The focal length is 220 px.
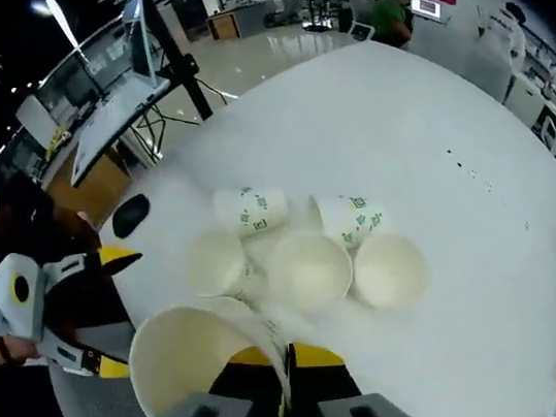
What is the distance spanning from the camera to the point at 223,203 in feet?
0.82

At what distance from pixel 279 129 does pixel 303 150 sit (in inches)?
3.14

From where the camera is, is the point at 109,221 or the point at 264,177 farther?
the point at 109,221

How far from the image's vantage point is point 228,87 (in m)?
1.83

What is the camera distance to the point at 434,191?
284mm

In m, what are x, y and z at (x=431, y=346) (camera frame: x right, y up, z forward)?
(0.194, -0.165, 0.178)

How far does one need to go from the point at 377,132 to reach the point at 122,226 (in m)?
0.51

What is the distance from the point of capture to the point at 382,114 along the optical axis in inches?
15.47

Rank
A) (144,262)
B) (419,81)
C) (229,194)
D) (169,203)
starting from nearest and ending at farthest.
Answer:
(229,194), (144,262), (169,203), (419,81)

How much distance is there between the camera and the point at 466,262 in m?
0.22

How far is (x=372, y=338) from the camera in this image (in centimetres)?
20.4

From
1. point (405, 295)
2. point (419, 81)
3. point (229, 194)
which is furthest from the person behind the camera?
point (419, 81)

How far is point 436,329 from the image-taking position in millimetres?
187

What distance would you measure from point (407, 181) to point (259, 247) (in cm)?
25.3

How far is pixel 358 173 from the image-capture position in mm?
322

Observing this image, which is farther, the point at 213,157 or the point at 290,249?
the point at 213,157

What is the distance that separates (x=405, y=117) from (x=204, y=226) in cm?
45.4

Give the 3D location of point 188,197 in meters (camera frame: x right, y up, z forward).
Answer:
(-0.157, 0.022, 0.359)

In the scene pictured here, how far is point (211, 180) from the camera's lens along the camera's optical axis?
0.37 meters

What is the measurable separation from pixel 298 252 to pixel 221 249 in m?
0.08

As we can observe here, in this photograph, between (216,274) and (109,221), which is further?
(109,221)

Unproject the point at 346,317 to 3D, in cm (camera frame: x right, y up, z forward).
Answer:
(8.1, -12.7, 22.4)

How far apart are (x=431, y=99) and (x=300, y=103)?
356mm
